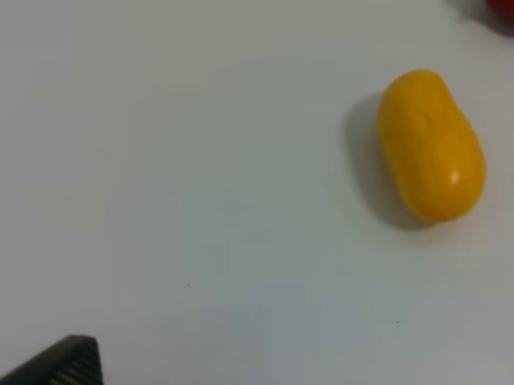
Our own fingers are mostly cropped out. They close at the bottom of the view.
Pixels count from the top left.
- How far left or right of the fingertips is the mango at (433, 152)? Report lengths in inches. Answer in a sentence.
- The side-to-side move that centers the gripper on the mango at (433, 152) is 3 inches right.
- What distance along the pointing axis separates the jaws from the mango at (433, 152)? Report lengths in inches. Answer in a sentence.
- Projected onto the approach axis, the distance from the fingertips to the mango at (433, 152) comes to 10 inches.
